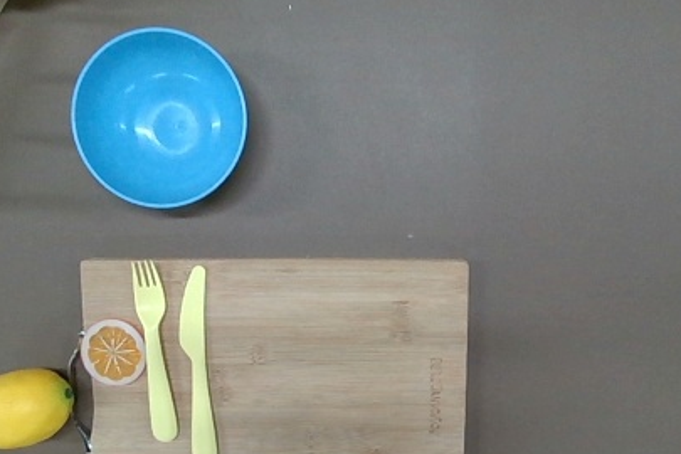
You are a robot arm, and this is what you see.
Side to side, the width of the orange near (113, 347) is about 54 mm.
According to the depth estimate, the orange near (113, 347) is 555 mm from the camera.
